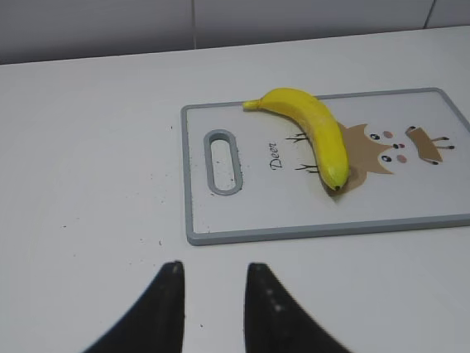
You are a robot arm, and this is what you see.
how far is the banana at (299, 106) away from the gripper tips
roughly 418 mm

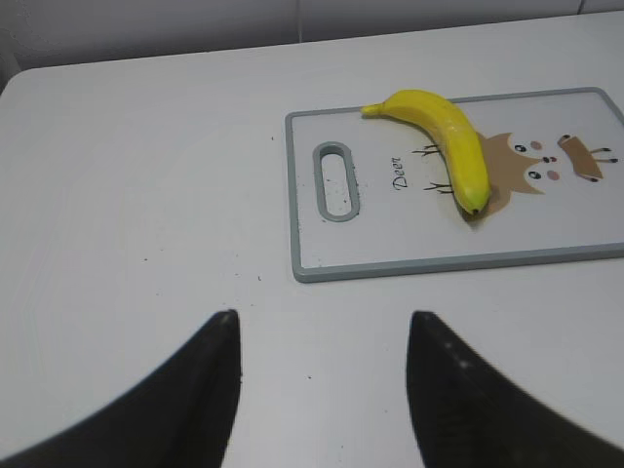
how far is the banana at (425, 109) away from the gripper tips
roughly 413 mm

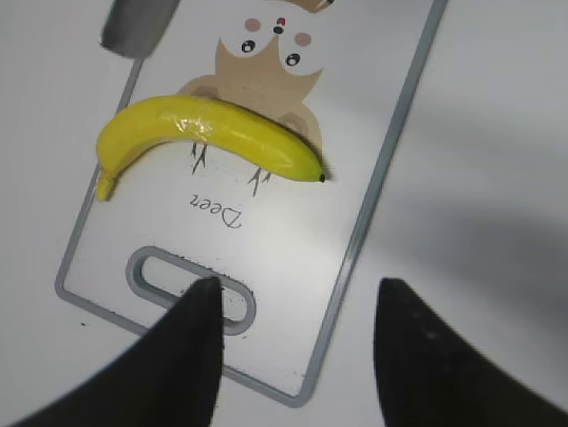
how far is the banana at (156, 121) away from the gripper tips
roughly 288 mm

